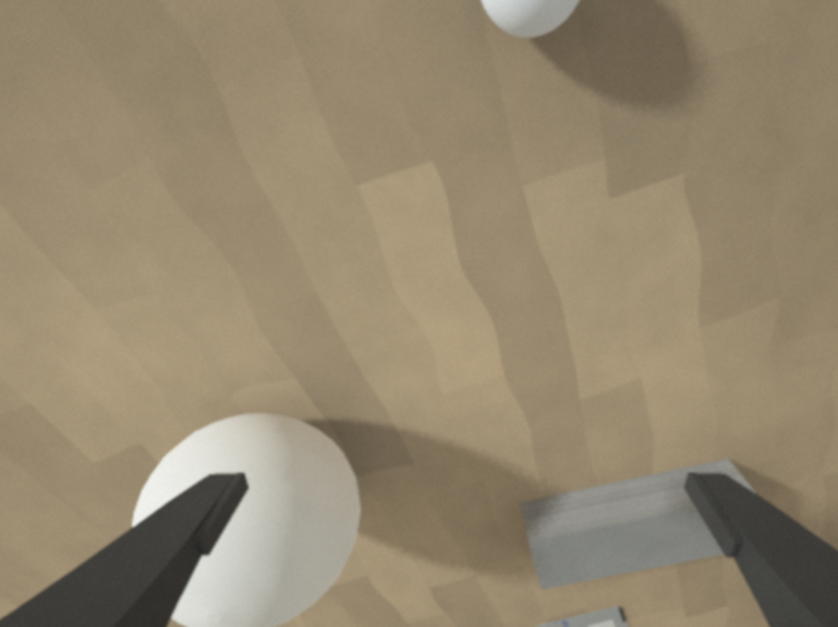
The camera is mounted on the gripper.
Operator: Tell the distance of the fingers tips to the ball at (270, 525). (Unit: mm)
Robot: 77 mm.
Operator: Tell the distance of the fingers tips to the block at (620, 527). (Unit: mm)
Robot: 141 mm.
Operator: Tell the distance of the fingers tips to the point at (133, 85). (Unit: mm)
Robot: 144 mm.
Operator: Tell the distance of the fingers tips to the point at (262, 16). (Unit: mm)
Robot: 132 mm.
